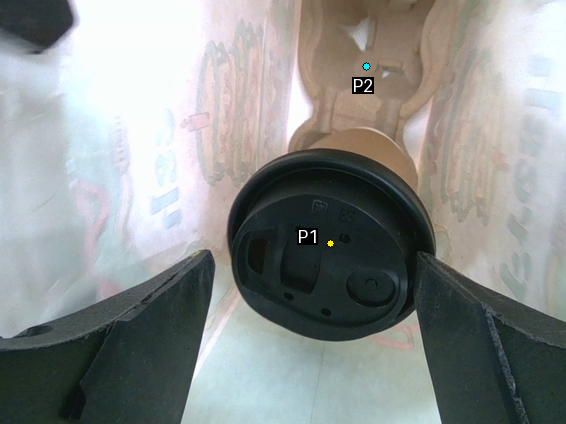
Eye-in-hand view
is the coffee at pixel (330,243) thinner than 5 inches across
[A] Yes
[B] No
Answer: [A] Yes
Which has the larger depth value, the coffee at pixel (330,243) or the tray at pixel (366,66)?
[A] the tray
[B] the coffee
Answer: [A] the tray
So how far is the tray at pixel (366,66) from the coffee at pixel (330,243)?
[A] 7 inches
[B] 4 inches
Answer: [A] 7 inches
